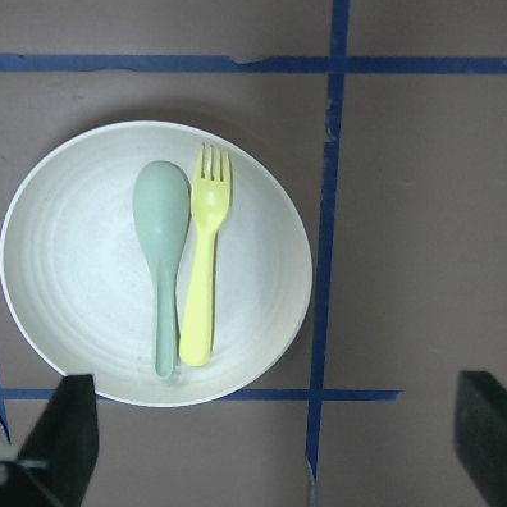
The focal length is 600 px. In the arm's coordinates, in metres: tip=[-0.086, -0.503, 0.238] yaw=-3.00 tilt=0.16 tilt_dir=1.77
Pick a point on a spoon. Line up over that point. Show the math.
Spoon: at (160, 190)
Spot straight below the gripper: (254, 171)
Error right in the picture ≈ -0.058 m
Error up in the picture ≈ -0.012 m
Picture right, in the arm's axes = (cos(yaw), sin(yaw)) = (cos(-3.00), sin(-3.00)) = (-0.990, -0.141)
Picture up, in the arm's axes = (-sin(yaw), cos(yaw)) = (0.141, -0.990)
Move = error right · picture right + error up · picture up = -0.058 · (-0.990, -0.141) + (-0.012) · (0.141, -0.990) = (0.056, 0.020) m
New position = tip + move = (-0.086, -0.503) + (0.056, 0.020) = (-0.030, -0.483) m
Length of the move = √(0.056² + 0.020²) = 0.059 m
Lined up already (within 0.02 m)? 0.059 ≥ 0.02, so no
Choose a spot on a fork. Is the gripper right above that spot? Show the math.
Fork: at (214, 176)
Spot straight below the gripper: (254, 171)
Error right in the picture ≈ -0.025 m
Error up in the picture ≈ -0.003 m
Picture right, in the arm's axes = (cos(yaw), sin(yaw)) = (cos(-3.00), sin(-3.00)) = (-0.990, -0.141)
Picture up, in the arm's axes = (-sin(yaw), cos(yaw)) = (0.141, -0.990)
Move = error right · picture right + error up · picture up = -0.025 · (-0.990, -0.141) + (-0.003) · (0.141, -0.990) = (0.024, 0.006) m
New position = tip + move = (-0.086, -0.503) + (0.024, 0.006) = (-0.062, -0.497) m
Length of the move = √(0.024² + 0.006²) = 0.025 m
Lined up (within 0.02 m)? 0.025 ≥ 0.02, so no
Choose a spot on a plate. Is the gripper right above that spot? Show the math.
Plate: at (77, 288)
Spot straight below the gripper: (254, 171)
Error right in the picture ≈ -0.121 m
Error up in the picture ≈ -0.084 m
Picture right, in the arm's axes = (cos(yaw), sin(yaw)) = (cos(-3.00), sin(-3.00)) = (-0.990, -0.141)
Picture up, in the arm's axes = (-sin(yaw), cos(yaw)) = (0.141, -0.990)
Move = error right · picture right + error up · picture up = -0.121 · (-0.990, -0.141) + (-0.084) · (0.141, -0.990) = (0.108, 0.100) m
New position = tip + move = (-0.086, -0.503) + (0.108, 0.100) = (0.022, -0.403) m
Length of the move = √(0.108² + 0.100²) = 0.147 m
Lined up (within 0.02 m)? 0.147 ≥ 0.02, so no
